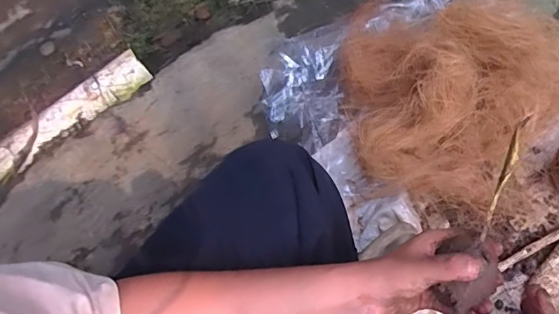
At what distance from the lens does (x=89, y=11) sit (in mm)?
943

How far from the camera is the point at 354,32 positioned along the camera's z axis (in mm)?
764

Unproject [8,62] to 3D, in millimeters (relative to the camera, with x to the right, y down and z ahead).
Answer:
(-467, -167, 939)

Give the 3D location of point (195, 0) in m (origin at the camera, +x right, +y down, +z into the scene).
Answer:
(-0.161, -0.319, 1.005)

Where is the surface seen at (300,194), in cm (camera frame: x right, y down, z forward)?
(2.5, 4.1, 51.3)

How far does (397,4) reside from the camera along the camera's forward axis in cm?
79.3

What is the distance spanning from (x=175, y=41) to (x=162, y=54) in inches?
1.49

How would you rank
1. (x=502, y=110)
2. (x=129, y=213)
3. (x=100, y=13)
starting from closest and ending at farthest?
(x=502, y=110)
(x=129, y=213)
(x=100, y=13)

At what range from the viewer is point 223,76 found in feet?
2.813

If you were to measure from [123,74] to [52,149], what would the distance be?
17.2 cm

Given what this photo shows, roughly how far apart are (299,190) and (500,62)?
0.336 m

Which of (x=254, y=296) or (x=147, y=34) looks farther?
(x=147, y=34)

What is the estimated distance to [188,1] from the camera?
39.33 inches

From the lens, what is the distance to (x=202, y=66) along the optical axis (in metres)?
0.870

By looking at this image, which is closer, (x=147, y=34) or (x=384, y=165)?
(x=384, y=165)

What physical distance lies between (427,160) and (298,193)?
0.744ft

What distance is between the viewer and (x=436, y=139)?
623mm

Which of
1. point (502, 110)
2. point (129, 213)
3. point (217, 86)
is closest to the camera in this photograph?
point (502, 110)

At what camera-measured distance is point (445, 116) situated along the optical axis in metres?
0.593

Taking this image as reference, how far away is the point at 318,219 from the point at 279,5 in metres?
0.524

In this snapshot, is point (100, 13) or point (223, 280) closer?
point (223, 280)

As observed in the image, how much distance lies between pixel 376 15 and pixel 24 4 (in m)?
0.647

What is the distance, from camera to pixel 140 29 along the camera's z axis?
98.6cm
